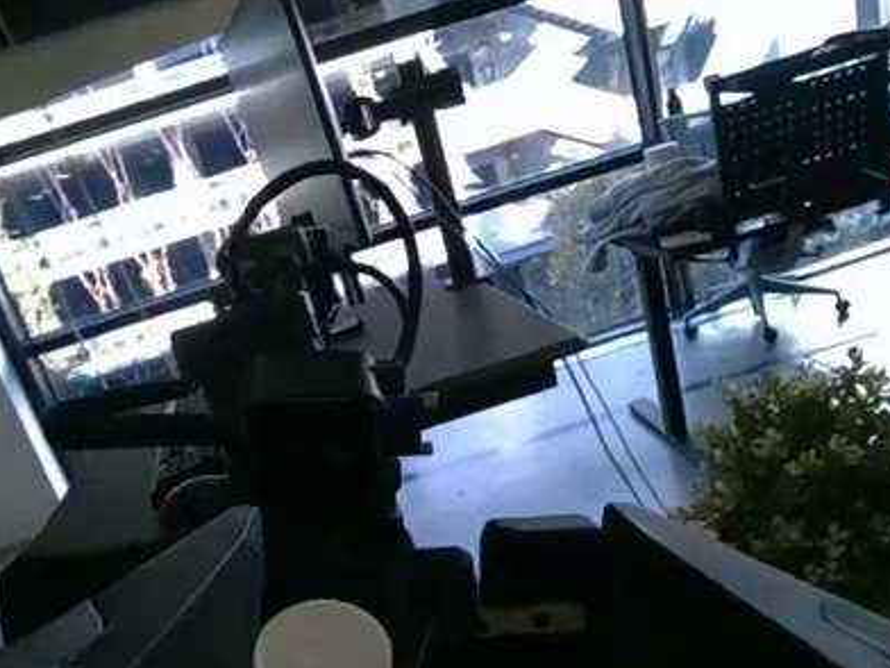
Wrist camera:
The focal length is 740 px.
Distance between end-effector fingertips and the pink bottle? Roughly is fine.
2 inches.
